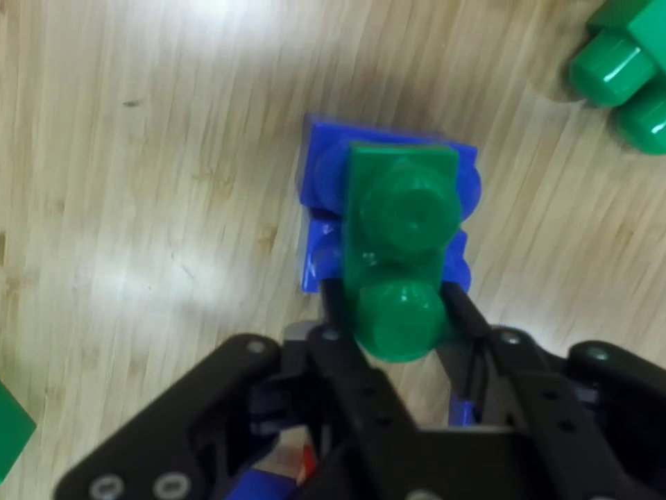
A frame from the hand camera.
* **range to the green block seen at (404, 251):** 15 cm
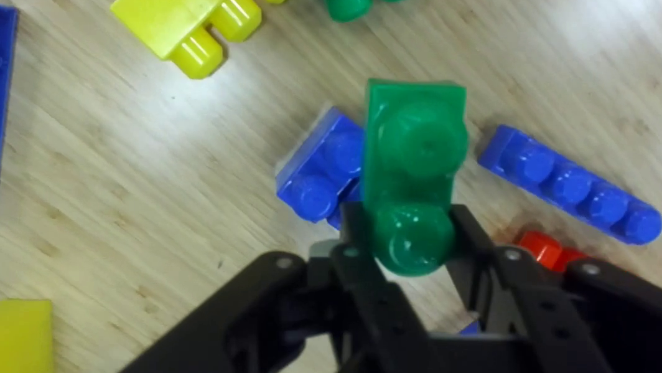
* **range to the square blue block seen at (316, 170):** 27 cm
